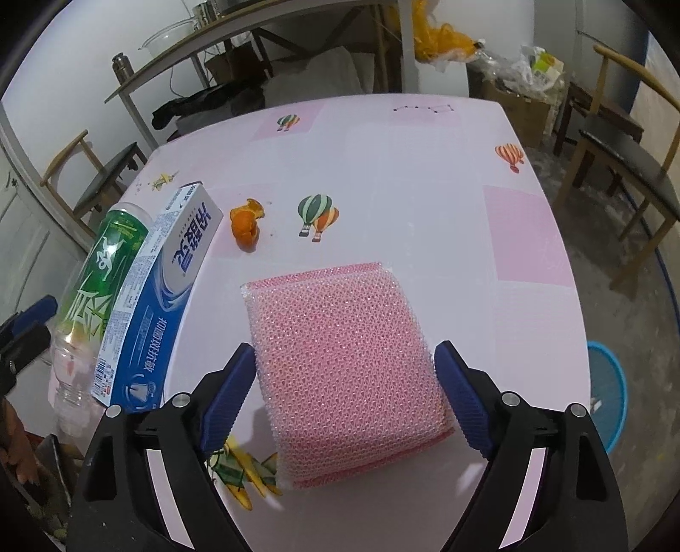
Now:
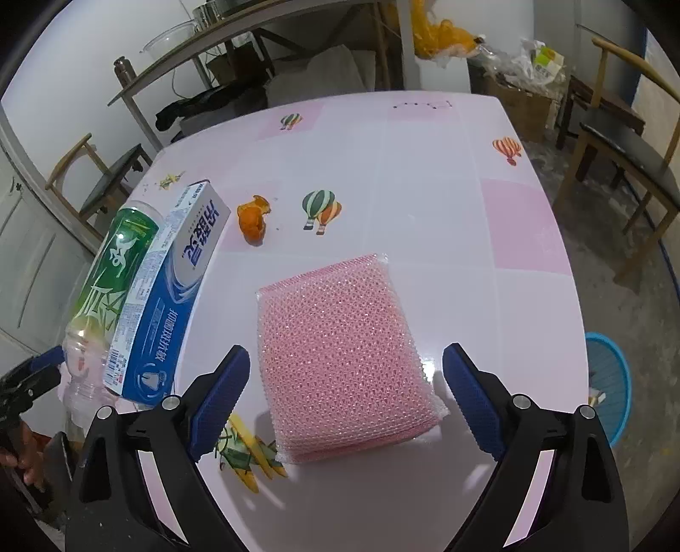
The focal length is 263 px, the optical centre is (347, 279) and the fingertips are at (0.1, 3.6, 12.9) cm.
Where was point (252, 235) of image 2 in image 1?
[245, 240]
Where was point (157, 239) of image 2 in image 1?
[146, 243]
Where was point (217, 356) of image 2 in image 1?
[219, 358]
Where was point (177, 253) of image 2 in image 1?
[166, 258]
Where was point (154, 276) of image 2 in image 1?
[143, 282]
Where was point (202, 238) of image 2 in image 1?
[193, 243]
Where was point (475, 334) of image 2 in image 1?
[475, 346]
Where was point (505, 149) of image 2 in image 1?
[508, 155]
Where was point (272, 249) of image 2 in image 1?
[265, 256]
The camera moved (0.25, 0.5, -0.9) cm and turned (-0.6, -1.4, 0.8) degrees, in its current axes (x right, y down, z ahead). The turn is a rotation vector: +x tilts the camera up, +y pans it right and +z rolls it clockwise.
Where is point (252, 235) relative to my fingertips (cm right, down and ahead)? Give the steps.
In image 1: (245, 240)
Lens distortion: small
Corrected for the turn = (245, 240) rotated by (0.6, 1.4, -0.8) degrees = (252, 239)
Shift in y = 239 - 235 = 4 px, too small to triangulate
Depth by eye: about 20.9 cm
Right of the camera: about -8.0 cm
Down from the camera: about -3.7 cm
Offset = (right, down, depth) - fingertips = (-8.0, -3.7, 20.9) - (0.1, 3.6, 12.9) = (-8.1, -7.3, 8.0) cm
Between the fingers? no
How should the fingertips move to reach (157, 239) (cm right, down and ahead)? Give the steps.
In image 1: (146, 243)
Lens distortion: too large to triangulate
Depth by eye: about 17.8 cm
Right of the camera: about -16.2 cm
Down from the camera: about -3.4 cm
Offset = (right, down, depth) - fingertips = (-16.2, -3.4, 17.8) - (0.1, 3.6, 12.9) = (-16.3, -7.0, 4.9) cm
Between the fingers? no
